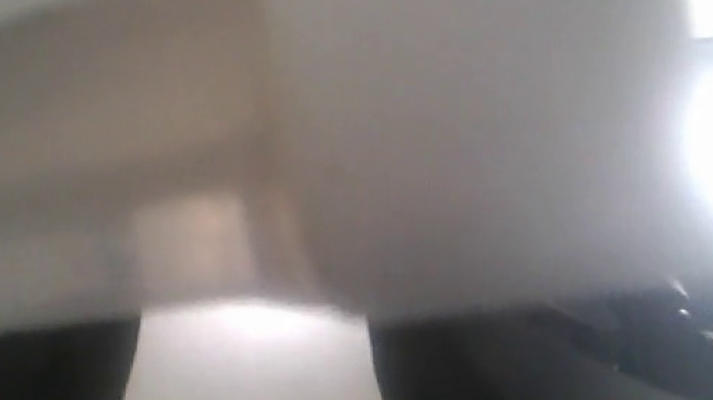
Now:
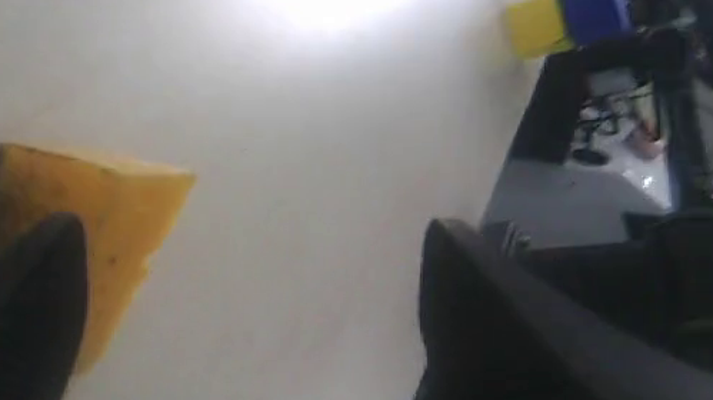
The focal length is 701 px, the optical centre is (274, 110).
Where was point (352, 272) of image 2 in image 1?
out of view
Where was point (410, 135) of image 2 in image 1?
out of view
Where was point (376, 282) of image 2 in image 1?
out of view
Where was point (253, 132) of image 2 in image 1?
out of view
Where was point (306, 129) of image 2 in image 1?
out of view
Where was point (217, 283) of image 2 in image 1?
out of view
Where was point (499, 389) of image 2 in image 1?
on the gripper
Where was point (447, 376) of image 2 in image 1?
on the gripper
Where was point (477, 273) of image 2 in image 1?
on the gripper
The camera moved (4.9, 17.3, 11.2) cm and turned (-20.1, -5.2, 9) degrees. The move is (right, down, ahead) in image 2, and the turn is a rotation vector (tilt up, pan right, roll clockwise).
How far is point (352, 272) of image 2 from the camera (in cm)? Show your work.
In image 1: out of view, so can't triangulate
Estimated depth ≈ 37.3 cm
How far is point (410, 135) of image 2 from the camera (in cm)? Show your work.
In image 1: out of view, so can't triangulate
Estimated depth ≈ 48.1 cm
